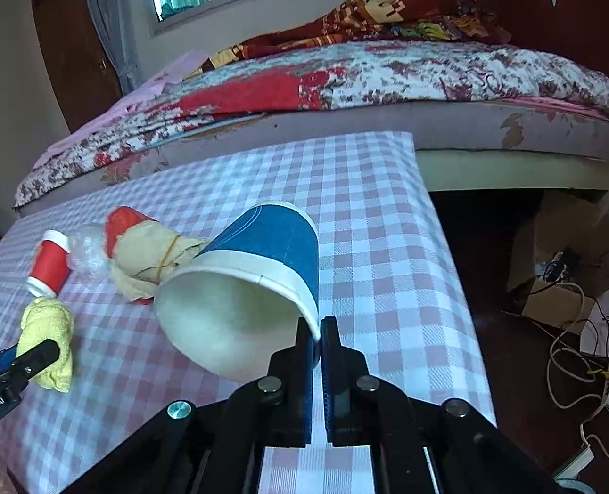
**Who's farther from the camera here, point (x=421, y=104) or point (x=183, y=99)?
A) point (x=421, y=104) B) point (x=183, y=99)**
B) point (x=183, y=99)

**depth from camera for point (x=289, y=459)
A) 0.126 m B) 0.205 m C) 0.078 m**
A) 0.126 m

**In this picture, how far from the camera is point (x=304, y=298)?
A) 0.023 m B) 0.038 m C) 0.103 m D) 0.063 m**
C) 0.103 m

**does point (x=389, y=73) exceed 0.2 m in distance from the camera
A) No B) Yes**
B) Yes

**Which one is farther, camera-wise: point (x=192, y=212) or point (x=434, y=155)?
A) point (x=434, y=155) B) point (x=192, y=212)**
A) point (x=434, y=155)

